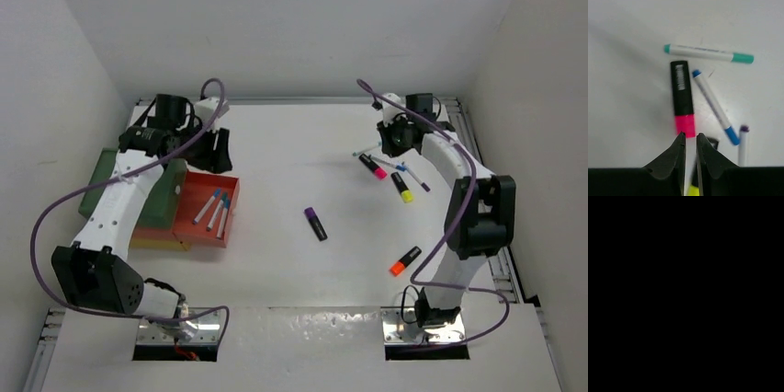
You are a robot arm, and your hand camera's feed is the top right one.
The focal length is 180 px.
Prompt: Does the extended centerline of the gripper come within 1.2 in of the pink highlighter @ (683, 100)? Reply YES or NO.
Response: NO.

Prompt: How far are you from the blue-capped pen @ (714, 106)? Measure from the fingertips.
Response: Something like 4.5 in.

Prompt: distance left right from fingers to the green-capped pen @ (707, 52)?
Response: Just about 0.9 in to the right.

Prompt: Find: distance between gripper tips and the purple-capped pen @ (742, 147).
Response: Distance is 5.7 in.

